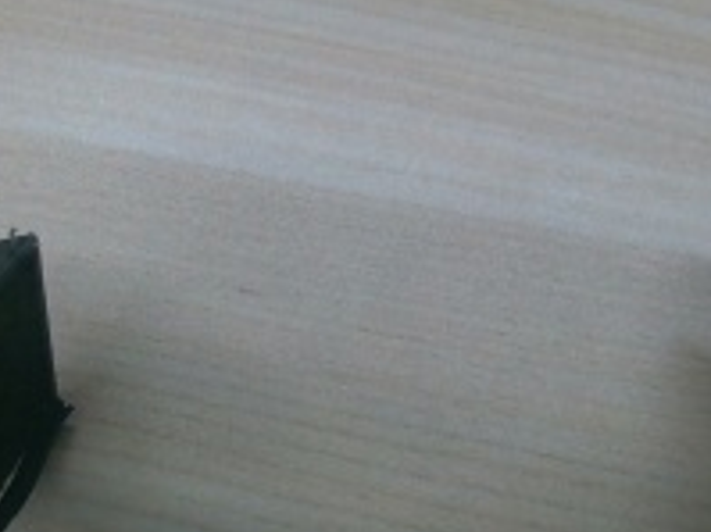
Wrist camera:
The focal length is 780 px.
Question: The point at (376, 23) or the point at (344, 440), which one's closer?
Answer: the point at (344, 440)

Question: Depth comparison between the point at (151, 437) and the point at (616, 137): which is farther?
Answer: the point at (616, 137)

Question: Find the depth of the point at (259, 155). (in inches)
Answer: 4.5 inches

Question: Distance, the point at (344, 440) to the point at (259, 155) (inches)?
Answer: 1.7 inches

